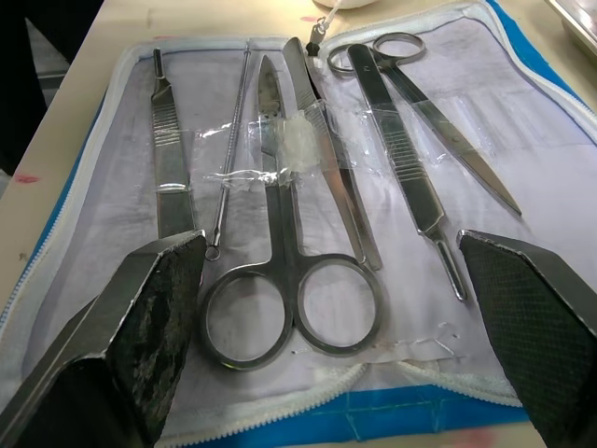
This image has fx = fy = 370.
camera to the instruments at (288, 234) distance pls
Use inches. I'd estimate 4.1 inches.
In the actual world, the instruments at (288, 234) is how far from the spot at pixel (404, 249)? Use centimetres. Looks like 3.3 centimetres.
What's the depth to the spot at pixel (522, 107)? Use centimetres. 13.2 centimetres, roughly.
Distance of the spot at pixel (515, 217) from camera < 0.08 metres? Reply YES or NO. NO.
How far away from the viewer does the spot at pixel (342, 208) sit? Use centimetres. Roughly 11.0 centimetres from the viewpoint.
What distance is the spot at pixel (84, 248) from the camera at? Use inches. Somewhere near 3.9 inches.
